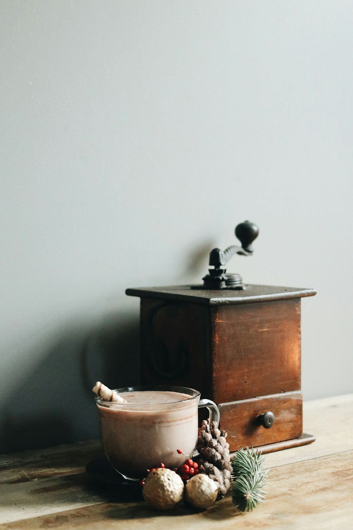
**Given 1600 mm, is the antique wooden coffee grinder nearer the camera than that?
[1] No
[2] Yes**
[2]

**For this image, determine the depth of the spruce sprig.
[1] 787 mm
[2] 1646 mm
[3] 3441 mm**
[1]

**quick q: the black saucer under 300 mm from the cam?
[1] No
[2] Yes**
[1]

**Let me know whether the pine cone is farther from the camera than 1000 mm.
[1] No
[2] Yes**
[1]

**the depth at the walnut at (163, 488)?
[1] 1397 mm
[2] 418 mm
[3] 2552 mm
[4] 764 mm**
[4]

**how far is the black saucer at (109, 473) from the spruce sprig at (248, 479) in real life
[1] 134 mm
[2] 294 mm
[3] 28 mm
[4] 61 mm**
[1]

